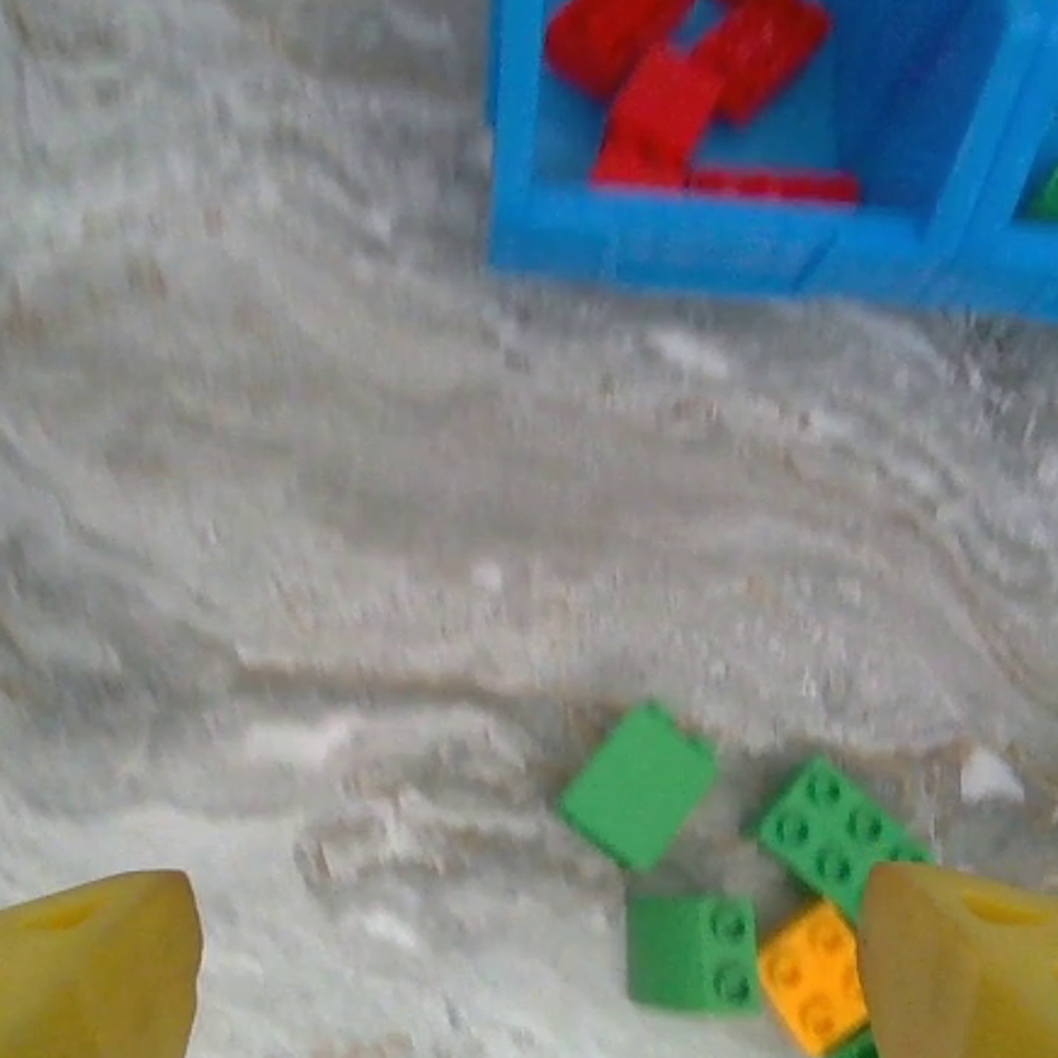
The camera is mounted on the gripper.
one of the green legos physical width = 1.3 inches
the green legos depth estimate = 10.8 inches
